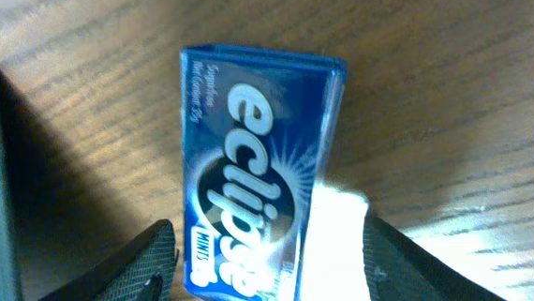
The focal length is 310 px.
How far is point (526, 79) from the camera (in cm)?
7.2
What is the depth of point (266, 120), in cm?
6.9
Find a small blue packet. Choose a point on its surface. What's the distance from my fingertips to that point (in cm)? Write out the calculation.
Where the fingertips would meet: at (265, 242), depth: about 9.5 cm
Small blue packet: at (261, 94), depth: about 6.7 cm
Ahead = object depth - fingertip depth = 6.7 - 9.5 = -2.8 cm
Right of the fingertips: about -0.1 cm
Down from the fingertips: about -4.3 cm
Distance = sqrt(ahead^2 + right^2 + down^2) = sqrt((-2.8)^2 + (-0.1)^2 + (-4.3)^2) = 5.1 cm
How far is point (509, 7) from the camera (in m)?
0.068
